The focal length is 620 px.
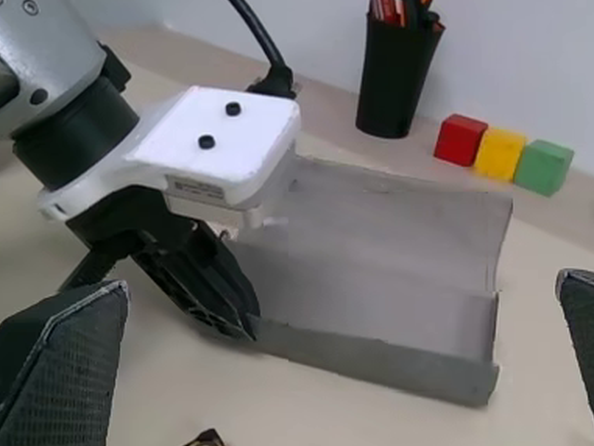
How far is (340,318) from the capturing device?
0.344 meters

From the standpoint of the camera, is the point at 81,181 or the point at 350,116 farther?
the point at 350,116

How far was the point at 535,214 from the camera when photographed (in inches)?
21.60

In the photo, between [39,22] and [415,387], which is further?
[415,387]

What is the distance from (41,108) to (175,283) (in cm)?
10.5

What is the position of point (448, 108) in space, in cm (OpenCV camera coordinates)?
(17.6, -13.3, 73.9)

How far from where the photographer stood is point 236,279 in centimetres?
30.5

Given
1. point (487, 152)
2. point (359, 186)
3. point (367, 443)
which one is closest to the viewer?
point (367, 443)

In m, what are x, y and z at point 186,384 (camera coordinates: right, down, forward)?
(-0.053, 0.077, 0.287)

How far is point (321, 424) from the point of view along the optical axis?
0.278 meters

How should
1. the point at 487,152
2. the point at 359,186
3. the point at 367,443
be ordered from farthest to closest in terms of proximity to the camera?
the point at 487,152
the point at 359,186
the point at 367,443

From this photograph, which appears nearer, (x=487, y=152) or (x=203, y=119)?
(x=203, y=119)

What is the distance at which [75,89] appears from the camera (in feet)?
0.766

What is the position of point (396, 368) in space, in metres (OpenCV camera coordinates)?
(0.049, 0.072, 0.300)

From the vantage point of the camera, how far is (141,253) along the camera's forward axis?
28.1 centimetres

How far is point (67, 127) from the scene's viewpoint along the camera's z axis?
0.237 m

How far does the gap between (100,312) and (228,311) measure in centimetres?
21.4

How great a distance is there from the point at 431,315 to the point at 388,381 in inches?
2.42

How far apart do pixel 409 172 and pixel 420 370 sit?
0.320 m

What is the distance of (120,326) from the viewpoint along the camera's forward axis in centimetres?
9.9

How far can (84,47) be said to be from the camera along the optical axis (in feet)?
0.783

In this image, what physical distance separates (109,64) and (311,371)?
6.75 inches

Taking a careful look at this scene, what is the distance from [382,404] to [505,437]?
6.0cm
